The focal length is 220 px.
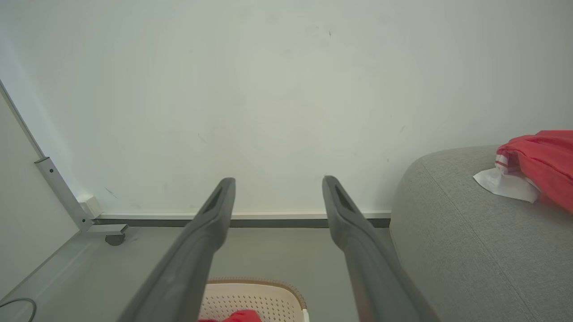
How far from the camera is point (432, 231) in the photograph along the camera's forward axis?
0.361 m

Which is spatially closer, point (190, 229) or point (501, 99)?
point (190, 229)

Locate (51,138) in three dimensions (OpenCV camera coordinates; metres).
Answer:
(-0.851, -0.138, 0.748)

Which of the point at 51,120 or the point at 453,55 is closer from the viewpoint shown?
the point at 453,55

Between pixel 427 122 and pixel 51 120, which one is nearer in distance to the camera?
pixel 427 122

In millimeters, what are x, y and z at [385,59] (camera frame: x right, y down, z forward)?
(228, -275, 502)

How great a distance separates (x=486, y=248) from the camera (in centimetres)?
26.9

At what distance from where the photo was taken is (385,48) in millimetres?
491

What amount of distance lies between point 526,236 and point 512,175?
0.316 ft

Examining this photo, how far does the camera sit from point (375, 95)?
1.781ft

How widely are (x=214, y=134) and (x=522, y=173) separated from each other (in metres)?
0.674

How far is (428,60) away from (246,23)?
430mm

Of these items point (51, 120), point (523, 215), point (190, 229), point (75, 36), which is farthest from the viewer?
point (51, 120)

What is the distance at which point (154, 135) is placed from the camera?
2.264 ft

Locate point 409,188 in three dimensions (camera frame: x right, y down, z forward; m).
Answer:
(0.265, 0.024, 0.469)

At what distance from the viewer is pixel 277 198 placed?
0.746 m

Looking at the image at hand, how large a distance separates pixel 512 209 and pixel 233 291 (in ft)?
1.717

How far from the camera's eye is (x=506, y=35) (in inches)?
17.29

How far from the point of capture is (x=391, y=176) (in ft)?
2.113

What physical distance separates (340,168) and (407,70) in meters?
0.296

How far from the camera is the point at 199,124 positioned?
65.0 cm

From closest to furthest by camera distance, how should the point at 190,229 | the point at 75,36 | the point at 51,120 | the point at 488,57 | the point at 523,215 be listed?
the point at 190,229
the point at 523,215
the point at 488,57
the point at 75,36
the point at 51,120

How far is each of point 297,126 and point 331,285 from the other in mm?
448
